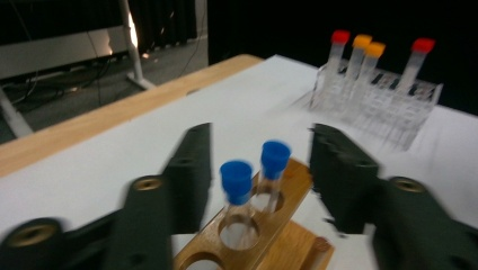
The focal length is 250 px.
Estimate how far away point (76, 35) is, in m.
1.38
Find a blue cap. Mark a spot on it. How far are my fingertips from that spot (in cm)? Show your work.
Where the fingertips would meet: at (261, 149), depth ≈ 11.2 cm
Blue cap: at (276, 151), depth ≈ 13.7 cm
Forward = object depth - fingertip depth = 13.7 - 11.2 = 2.5 cm
Right of the fingertips ≈ 1.1 cm
Down from the fingertips ≈ 0.2 cm
Distance = sqrt(forward^2 + right^2 + down^2) = sqrt(2.5^2 + 1.1^2 + 0.2^2) = 2.7 cm
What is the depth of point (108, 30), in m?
1.50
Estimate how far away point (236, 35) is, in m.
1.45
